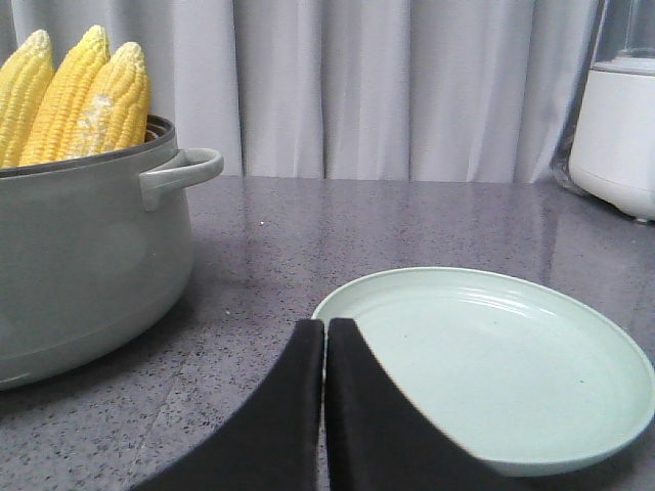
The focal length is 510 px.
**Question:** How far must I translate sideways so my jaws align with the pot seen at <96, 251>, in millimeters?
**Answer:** 126 to the left

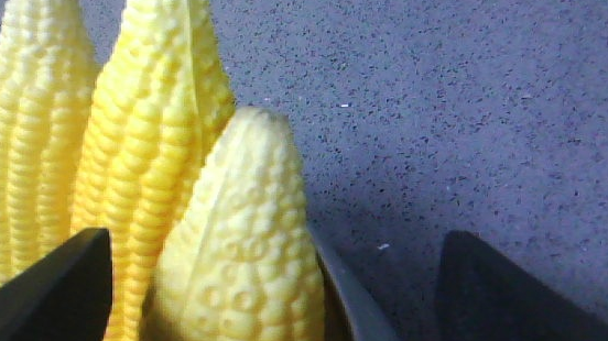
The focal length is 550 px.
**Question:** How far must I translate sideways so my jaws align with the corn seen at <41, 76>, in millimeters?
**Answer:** 66 to the left

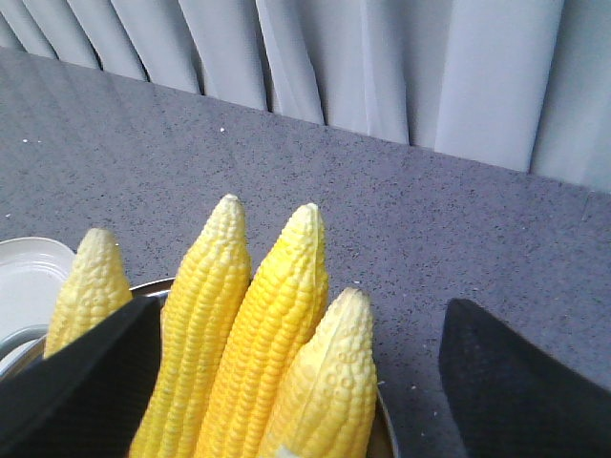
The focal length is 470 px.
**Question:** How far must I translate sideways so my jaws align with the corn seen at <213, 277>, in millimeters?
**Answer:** 46 to the left

